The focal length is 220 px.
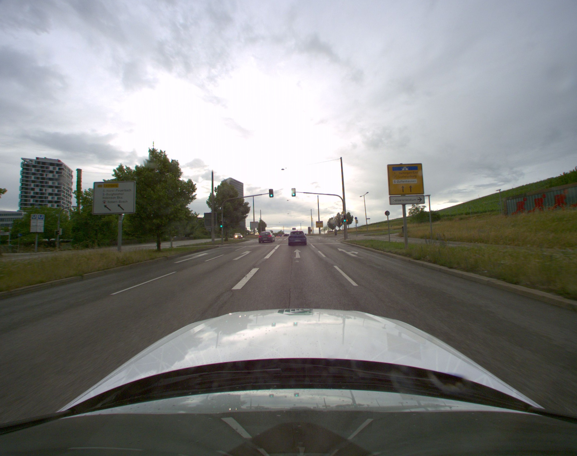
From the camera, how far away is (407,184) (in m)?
12.4

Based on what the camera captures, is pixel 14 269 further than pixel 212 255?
No

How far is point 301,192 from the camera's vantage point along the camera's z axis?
2760cm

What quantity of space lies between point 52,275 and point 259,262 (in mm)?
7488

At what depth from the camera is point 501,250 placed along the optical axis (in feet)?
23.8

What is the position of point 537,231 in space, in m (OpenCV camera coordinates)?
(14.04, 0.25, 12.39)

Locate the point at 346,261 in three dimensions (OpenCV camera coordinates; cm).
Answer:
(250, 157, 1000)

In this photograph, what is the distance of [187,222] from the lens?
19482 mm

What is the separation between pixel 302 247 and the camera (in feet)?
59.8

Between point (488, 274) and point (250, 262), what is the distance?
8479 mm

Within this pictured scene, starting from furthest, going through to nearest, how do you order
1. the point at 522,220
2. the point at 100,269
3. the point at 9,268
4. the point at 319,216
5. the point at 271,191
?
the point at 319,216
the point at 271,191
the point at 522,220
the point at 100,269
the point at 9,268

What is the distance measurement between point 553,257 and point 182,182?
2066 cm

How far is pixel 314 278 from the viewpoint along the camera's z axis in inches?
262

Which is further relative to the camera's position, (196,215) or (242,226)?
(242,226)

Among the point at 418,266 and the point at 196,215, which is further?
the point at 196,215

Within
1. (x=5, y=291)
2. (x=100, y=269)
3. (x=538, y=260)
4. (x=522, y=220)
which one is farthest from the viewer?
(x=522, y=220)

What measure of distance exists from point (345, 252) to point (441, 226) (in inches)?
607

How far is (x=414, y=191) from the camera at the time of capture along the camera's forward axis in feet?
40.5

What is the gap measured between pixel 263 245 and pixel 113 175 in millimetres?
12829

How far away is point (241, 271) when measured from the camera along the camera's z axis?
818cm

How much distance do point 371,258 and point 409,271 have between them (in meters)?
3.21

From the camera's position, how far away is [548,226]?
12.6m

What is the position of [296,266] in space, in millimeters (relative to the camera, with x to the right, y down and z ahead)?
(179, 1612, 8896)
